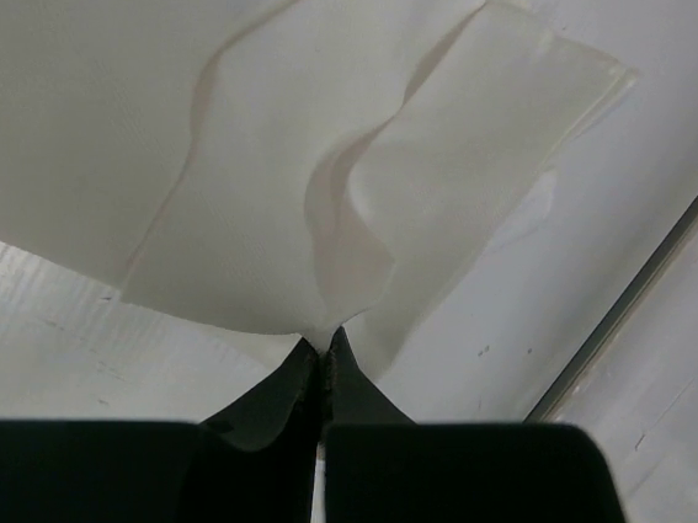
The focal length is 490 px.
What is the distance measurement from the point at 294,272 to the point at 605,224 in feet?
0.650

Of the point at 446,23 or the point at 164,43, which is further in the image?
the point at 446,23

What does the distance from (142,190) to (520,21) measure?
0.175 meters

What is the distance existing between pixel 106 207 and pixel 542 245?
226mm

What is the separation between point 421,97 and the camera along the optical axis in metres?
0.214

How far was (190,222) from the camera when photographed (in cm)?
19.2

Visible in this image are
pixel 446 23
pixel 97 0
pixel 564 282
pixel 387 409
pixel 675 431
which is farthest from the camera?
pixel 675 431

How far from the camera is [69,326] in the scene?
0.620 ft

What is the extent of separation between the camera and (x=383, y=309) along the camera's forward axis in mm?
253

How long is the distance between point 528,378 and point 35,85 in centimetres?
31.3

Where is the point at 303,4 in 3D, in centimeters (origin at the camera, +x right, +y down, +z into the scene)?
(-1.6, -9.1, 17.4)

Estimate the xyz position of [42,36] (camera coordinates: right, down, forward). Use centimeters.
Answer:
(-9.5, -7.0, 15.1)

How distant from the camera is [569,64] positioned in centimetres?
23.6

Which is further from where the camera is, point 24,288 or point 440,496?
point 24,288

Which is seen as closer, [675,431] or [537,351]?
[537,351]

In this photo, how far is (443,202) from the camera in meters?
0.238

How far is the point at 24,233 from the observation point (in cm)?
17.0

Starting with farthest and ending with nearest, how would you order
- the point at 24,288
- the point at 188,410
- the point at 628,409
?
the point at 628,409 > the point at 188,410 > the point at 24,288

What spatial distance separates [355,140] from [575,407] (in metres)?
0.277

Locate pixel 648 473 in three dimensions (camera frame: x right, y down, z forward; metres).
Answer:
(0.293, 0.207, 0.464)

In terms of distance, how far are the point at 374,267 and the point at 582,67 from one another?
5.60 inches

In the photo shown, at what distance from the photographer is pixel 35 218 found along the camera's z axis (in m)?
0.169

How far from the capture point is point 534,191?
26.0 centimetres
